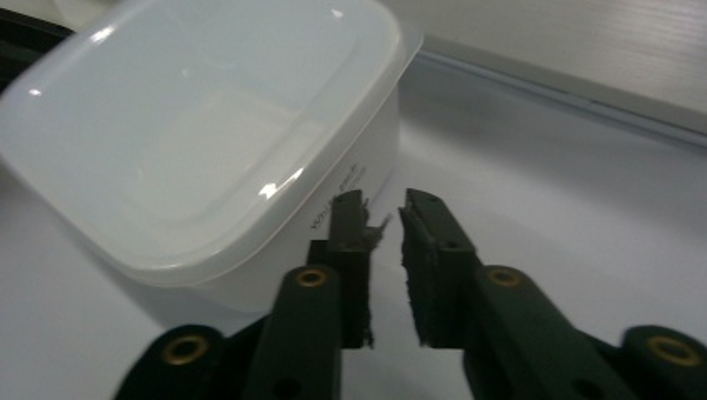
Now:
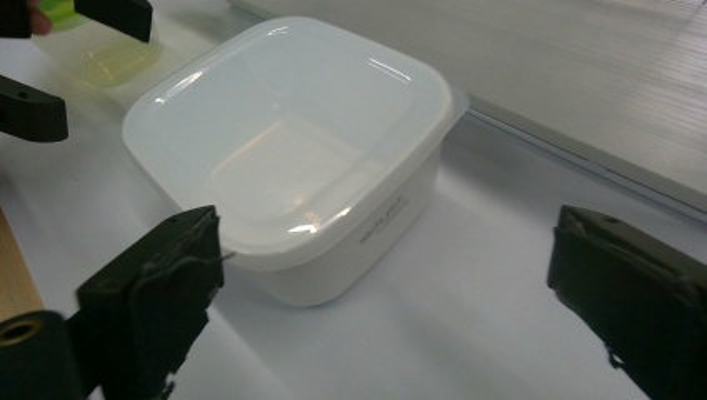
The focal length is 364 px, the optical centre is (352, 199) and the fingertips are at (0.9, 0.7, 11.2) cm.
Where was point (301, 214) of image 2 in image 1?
[229, 203]
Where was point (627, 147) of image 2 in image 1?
[612, 71]
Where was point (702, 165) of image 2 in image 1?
[699, 81]
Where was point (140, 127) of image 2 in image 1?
[12, 127]
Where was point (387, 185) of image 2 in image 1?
[332, 151]
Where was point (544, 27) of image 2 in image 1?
out of view
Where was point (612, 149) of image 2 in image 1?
[595, 76]
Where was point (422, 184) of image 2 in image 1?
[380, 145]
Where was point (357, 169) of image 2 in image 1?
[294, 133]
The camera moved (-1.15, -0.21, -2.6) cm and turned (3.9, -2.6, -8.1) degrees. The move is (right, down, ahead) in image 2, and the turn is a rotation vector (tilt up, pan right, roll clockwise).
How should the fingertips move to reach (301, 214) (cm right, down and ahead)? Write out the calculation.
Same point in image 1: (229, 203)
Lens distortion: small
Corrected for the turn = (229, 203) rotated by (-3.9, 2.6, 8.1) degrees = (246, 212)
Shift in x = 246 - 301 = -55 px
Pixels from centre = 246 - 352 = -106 px
Depth = (focal length · move right - pixels from centre · move ahead) / shift = (364 · (-1.15) - (-106) · (-2.6)) / (-55) = (-418.6 - 275.6) / (-55) = -694.2 / (-55) = 12.6 cm
Right of the camera = (x - centre x) · depth / focal length = (301 - 352) · 12.6 / 364 = -1.8 cm
Down from the camera = (y - centre y) · depth / focal length = (214 - 199) · 12.6 / 364 = 0.5 cm
Offset = (right, down, depth) - fingertips = (-1.8, 0.5, 12.6) - (0.9, 0.7, 11.2) = (-2.7, -0.2, 1.4) cm
If I closed now, would that point be between the fingertips? maybe
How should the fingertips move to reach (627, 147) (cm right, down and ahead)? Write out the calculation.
Same point in image 1: (612, 71)
Lens distortion: small
Corrected for the turn = (612, 71) rotated by (-3.9, 2.6, 8.1) degrees = (647, 134)
Shift in x = 647 - 627 = 20 px
Pixels from centre = 647 - 352 = 295 px
Depth = (focal length · move right - pixels from centre · move ahead) / shift = (364 · (-1.15) - 295 · (-2.6)) / 20 = (-418.6 - (-767)) / 20 = 348.4 / 20 = 17.4 cm
Right of the camera ≈ 13.3 cm
Down from the camera ≈ -2.5 cm
Offset = (right, down, depth) - fingertips = (13.3, -2.5, 17.4) - (0.9, 0.7, 11.2) = (12.4, -3.2, 6.2) cm
If I closed now, would that point be between the fingertips? no
